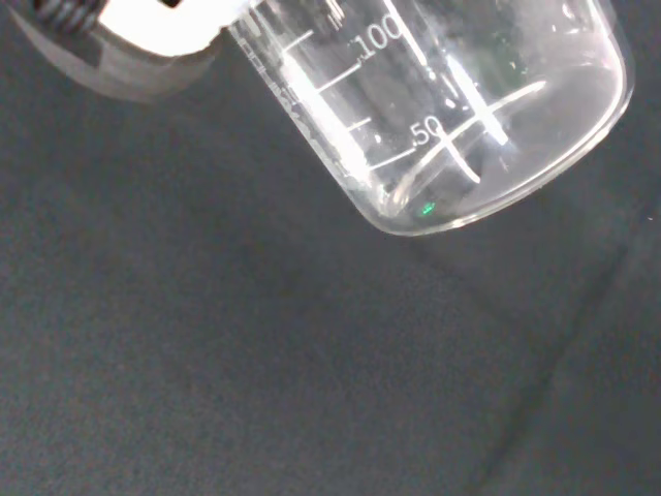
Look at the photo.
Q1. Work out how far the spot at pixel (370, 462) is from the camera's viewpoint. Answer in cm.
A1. 27.2 cm from the camera.

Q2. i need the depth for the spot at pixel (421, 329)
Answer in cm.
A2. 27.6 cm, roughly.

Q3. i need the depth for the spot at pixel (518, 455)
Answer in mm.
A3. I'd say 288 mm.

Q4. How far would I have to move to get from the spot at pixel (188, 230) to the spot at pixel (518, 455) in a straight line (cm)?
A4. 17.8 cm

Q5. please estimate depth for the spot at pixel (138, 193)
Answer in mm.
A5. The depth is 249 mm.

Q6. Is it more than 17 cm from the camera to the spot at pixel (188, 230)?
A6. Yes.

